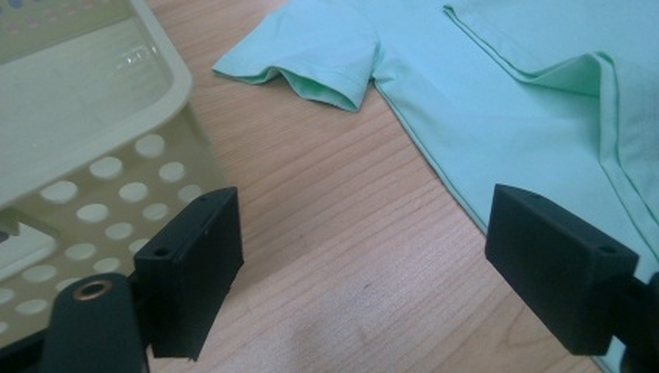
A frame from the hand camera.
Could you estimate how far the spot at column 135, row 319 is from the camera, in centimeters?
Around 5.6 centimeters.
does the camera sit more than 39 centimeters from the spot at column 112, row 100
Nope.
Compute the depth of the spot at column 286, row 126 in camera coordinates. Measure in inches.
Around 8.4 inches.
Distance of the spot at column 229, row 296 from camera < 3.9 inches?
Nope.
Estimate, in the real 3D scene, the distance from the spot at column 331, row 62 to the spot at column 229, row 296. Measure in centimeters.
Around 15.4 centimeters.
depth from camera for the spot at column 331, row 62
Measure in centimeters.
Around 22.0 centimeters.
